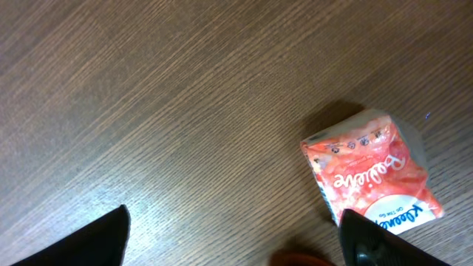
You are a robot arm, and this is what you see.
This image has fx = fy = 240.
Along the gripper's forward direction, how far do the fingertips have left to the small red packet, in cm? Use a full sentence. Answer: The fingertips would draw level with the small red packet after a forward move of 4.7 cm.
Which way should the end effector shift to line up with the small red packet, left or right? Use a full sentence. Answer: The side of the gripper that the small red packet is on is the right.
